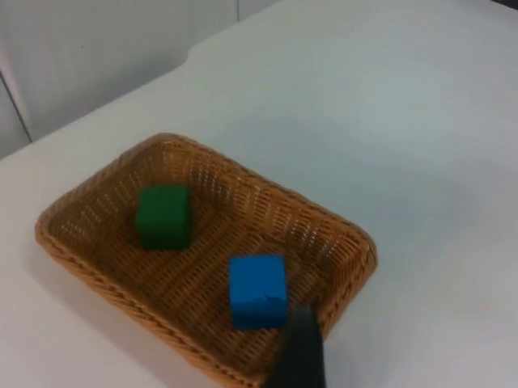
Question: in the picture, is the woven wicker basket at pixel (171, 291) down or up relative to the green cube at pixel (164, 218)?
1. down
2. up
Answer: 1

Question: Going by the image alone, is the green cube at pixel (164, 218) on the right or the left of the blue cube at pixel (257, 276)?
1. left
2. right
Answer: 1

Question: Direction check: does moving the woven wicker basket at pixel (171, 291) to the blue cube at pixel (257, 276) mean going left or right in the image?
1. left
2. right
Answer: 2

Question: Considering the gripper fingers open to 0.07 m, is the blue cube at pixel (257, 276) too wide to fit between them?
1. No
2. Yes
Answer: 1

